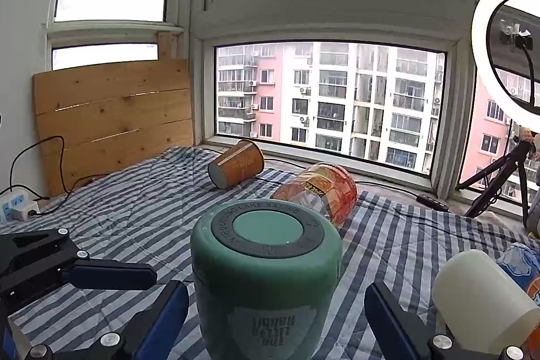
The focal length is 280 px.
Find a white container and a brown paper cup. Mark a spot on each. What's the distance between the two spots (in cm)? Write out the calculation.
White container: pixel (486, 310), depth ≈ 14.9 cm
Brown paper cup: pixel (242, 161), depth ≈ 46.4 cm
Offset across the image ≈ 26.3 cm
Depth offset = 46.4 - 14.9 = 31.5 cm
Total distance = √(offset across the image² + depth offset²) = √(26.3² + 31.5²) = 41.0 cm
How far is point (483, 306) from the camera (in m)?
0.154
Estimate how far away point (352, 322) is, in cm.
21.9
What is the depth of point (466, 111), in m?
0.415
